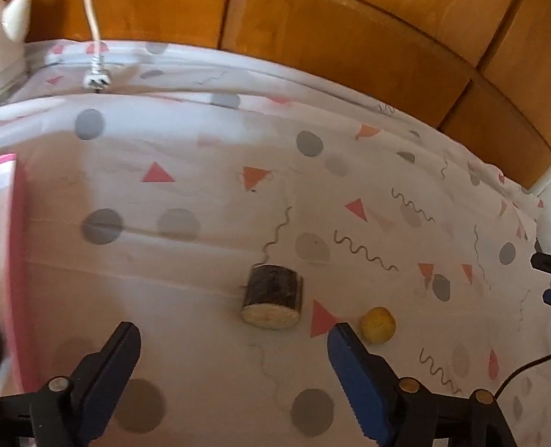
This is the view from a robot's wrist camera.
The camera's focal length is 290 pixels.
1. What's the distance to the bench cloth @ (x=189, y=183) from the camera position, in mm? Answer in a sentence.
The bench cloth @ (x=189, y=183) has a depth from the camera of 222mm.
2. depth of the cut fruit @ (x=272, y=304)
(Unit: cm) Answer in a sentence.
Seen from the camera, the cut fruit @ (x=272, y=304) lies at a depth of 15.1cm.
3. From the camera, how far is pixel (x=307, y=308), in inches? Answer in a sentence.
Pixel (x=307, y=308) has a depth from the camera of 7.5in.
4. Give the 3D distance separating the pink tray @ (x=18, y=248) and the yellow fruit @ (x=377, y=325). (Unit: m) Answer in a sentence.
The pink tray @ (x=18, y=248) and the yellow fruit @ (x=377, y=325) sit about 0.244m from each other.
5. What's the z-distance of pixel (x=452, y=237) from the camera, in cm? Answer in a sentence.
Along the camera's viewing axis, pixel (x=452, y=237) is 31.0cm out.
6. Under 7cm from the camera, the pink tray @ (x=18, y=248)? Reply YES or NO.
NO
